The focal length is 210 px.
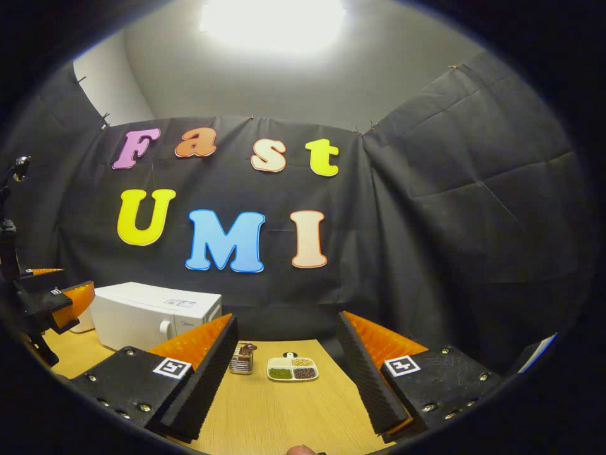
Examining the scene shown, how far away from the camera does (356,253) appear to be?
3.174 ft

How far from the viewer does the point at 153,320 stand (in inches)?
14.98

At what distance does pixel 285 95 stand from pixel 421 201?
2115mm

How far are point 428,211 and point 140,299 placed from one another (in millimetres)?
1088

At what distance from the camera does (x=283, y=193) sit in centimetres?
98.2

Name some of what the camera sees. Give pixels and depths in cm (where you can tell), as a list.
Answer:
- wooden table [285, 411]
- dark lid [250, 347]: 40.3 cm
- microwave oven [149, 314]: 38.2 cm

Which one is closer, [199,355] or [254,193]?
[199,355]

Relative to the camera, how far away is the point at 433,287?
0.65 metres

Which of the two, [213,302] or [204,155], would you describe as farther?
[204,155]

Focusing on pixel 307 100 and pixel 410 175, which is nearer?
pixel 410 175

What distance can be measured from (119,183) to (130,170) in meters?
0.10

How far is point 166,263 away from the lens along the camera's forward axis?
28.94 inches

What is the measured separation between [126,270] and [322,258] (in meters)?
0.95

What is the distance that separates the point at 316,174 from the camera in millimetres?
1059

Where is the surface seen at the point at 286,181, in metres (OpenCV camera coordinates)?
(-0.083, -0.265, 1.003)

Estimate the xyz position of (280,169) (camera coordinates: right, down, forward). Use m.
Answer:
(-0.113, -0.343, 1.012)

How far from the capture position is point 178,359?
0.07 meters

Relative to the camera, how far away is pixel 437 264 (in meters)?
0.66
